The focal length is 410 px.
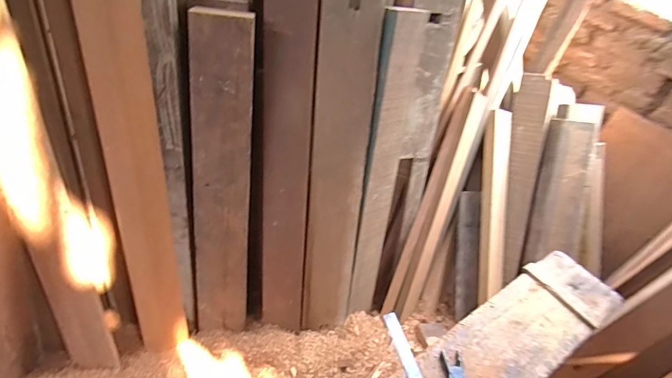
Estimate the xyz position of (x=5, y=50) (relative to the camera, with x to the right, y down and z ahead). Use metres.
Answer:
(-0.544, -0.229, 0.667)

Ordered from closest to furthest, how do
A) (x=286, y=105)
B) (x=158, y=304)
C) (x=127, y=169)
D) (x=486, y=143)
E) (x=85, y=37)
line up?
(x=85, y=37) → (x=127, y=169) → (x=286, y=105) → (x=158, y=304) → (x=486, y=143)

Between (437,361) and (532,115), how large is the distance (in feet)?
2.948

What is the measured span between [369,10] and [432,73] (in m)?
0.278

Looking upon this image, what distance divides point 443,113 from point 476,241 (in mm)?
452

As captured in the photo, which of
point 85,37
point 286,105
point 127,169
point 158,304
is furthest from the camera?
point 158,304

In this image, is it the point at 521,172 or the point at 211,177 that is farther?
the point at 521,172

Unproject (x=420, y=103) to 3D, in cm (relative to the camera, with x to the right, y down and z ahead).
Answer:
(22.9, -23.3, 109.7)

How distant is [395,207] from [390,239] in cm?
11.3

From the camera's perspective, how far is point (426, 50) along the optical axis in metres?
1.028

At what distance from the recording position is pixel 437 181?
126.6 cm

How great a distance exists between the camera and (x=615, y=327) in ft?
3.955

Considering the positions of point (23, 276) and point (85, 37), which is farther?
point (23, 276)

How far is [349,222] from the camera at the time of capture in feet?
3.511

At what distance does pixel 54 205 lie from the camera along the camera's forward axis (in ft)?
2.581

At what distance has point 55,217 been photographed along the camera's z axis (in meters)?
0.792

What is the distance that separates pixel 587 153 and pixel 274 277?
3.436 ft

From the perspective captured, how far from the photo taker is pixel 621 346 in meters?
1.193

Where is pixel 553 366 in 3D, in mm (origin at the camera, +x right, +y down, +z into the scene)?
(450, 366, 857)

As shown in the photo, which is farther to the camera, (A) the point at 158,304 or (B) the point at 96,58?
(A) the point at 158,304

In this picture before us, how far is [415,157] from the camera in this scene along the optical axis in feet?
3.877

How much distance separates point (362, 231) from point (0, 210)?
78.6 centimetres

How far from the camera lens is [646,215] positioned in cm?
146.1
